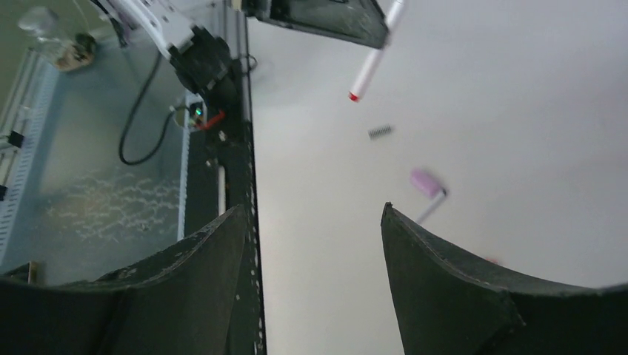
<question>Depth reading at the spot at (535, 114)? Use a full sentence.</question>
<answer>The spot at (535, 114) appears at a camera distance of 48 centimetres.</answer>
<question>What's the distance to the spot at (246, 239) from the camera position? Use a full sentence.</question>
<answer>The spot at (246, 239) has a depth from the camera of 48 centimetres.</answer>
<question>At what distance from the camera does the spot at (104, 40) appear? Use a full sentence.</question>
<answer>The spot at (104, 40) is at a depth of 77 centimetres.</answer>
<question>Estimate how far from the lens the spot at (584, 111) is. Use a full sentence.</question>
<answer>The spot at (584, 111) is at a depth of 47 centimetres.</answer>
